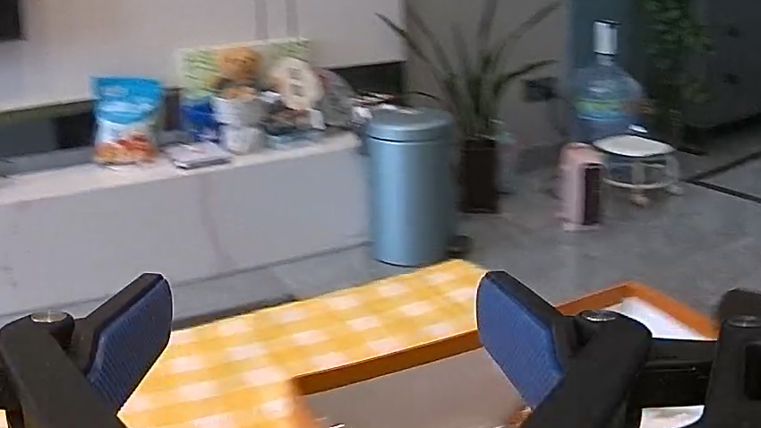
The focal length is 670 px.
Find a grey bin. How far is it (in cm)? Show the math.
Location: (411, 144)
Endpoints: (370, 187), (452, 185)
Size in pixels = sqrt((452 - 370)^2 + (187 - 185)^2) = 82 px
True size: about 21.7 cm
Distance from the camera = focal length * true size / size in pixels = 670 * 21.7 / 82 = 177.3 cm
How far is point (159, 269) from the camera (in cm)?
167.1
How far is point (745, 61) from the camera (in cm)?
242.6
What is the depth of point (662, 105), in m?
2.257
